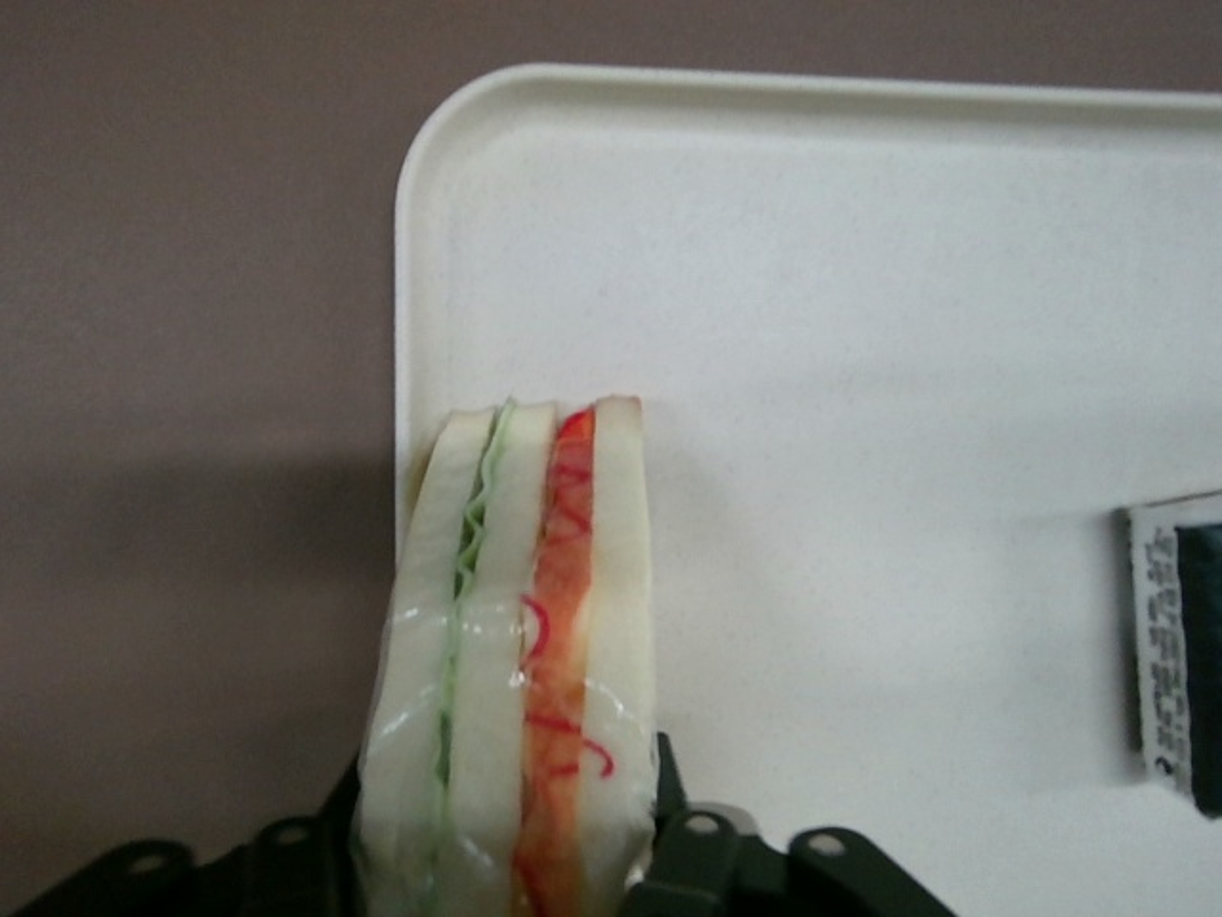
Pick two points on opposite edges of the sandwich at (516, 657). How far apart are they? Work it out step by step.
Physical size ≈ 4.6 cm
Endpoints: (384, 657), (653, 657)
Size in pixels = 653 − 384 = 269 px
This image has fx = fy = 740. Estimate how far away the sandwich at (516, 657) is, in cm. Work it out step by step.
Distance from the camera = focal length × physical size / size in pixels = 740 × 4.6 / 269 = 12.7 cm
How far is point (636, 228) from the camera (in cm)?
18.8
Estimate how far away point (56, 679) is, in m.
0.19
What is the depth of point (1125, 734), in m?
0.20
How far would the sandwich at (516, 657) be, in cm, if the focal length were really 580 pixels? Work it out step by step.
Distance from the camera = focal length × physical size / size in pixels = 580 × 4.6 / 269 = 9.9 cm
